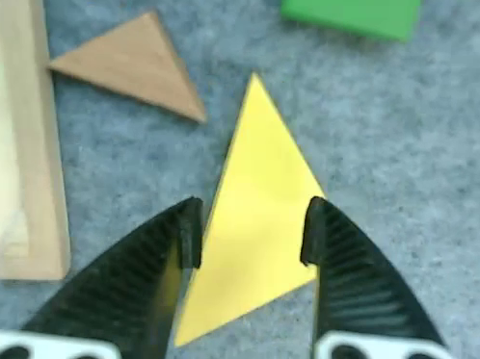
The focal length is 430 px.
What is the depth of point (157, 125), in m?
0.14
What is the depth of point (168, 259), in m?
0.10
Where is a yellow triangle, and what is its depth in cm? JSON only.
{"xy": [251, 268], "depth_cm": 15.0}
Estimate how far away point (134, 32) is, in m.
0.12
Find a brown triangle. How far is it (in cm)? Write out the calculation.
Location: (133, 61)
Edges: (126, 95), (156, 12)
Apparent size = √((156 - 126)² + (95 - 12)²) = 88 px
Physical size ≈ 2.5 cm
Distance from the camera = focal length · physical size / apparent size = 430 · 2.5 / 88 = 12.2 cm
